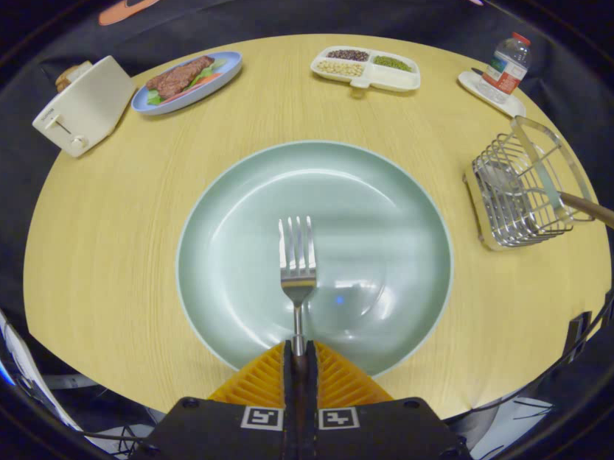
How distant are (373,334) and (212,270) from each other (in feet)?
0.424

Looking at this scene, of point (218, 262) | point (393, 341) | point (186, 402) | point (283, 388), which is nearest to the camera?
point (186, 402)

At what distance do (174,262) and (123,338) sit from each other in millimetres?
118

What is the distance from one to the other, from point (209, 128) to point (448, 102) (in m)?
0.324

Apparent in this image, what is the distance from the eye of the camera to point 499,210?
14.7 cm

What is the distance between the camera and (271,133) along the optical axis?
0.750 feet

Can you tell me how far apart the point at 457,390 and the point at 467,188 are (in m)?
0.222

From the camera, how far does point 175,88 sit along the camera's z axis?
0.828ft

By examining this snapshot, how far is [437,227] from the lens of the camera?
0.507 feet

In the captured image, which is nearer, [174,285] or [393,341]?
[393,341]

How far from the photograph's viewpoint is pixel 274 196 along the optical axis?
7.34 inches

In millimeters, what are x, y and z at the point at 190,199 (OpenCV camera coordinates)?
(-110, -34, 205)

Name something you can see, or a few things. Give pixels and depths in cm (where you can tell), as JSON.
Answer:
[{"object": "plate", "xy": [228, 216], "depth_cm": 18.1}, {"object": "wire cutlery holder", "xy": [520, 193]}, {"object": "fork", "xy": [298, 268], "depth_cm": 16.1}, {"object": "spoon", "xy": [605, 215]}]

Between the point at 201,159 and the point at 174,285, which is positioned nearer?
the point at 174,285

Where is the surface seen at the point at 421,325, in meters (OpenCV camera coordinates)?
(0.078, 0.074, 0.136)

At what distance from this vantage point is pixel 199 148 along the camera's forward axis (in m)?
0.230

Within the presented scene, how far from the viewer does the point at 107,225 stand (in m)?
0.206

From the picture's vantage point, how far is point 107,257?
19.2 centimetres
